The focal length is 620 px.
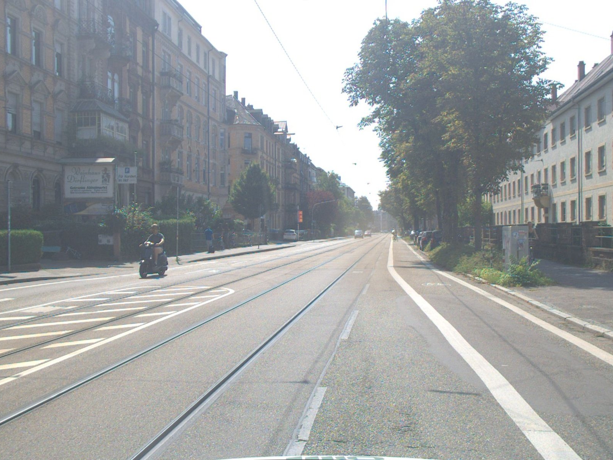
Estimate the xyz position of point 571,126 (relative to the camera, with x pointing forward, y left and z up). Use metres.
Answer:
(46.45, -19.90, 7.38)

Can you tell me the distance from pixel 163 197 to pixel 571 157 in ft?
105

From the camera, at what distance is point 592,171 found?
4143cm

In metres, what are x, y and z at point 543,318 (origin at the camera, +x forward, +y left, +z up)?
(11.03, -4.20, -1.50)

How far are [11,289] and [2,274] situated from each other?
16.8 feet

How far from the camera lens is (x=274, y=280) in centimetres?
1911

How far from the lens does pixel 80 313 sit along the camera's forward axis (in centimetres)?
1166

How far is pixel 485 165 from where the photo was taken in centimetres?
2304

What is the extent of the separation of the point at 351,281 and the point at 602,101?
1158 inches

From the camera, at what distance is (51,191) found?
34392 mm

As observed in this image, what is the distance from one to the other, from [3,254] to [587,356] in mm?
19234

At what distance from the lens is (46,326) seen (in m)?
10.1

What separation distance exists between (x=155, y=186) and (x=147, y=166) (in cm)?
171

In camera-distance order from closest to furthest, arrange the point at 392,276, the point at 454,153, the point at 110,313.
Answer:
1. the point at 110,313
2. the point at 392,276
3. the point at 454,153

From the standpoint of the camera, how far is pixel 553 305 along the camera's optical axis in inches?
494

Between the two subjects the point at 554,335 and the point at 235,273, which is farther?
the point at 235,273

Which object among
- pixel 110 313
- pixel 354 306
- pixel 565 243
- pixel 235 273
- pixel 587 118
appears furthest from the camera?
pixel 587 118

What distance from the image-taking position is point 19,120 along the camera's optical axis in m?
31.6

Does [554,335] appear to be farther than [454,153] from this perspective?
No

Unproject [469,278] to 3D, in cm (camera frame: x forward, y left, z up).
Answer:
(1927, -508, -142)

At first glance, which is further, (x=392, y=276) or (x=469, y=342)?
(x=392, y=276)

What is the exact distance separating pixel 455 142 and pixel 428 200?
29840mm

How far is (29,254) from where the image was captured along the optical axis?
22.5 m
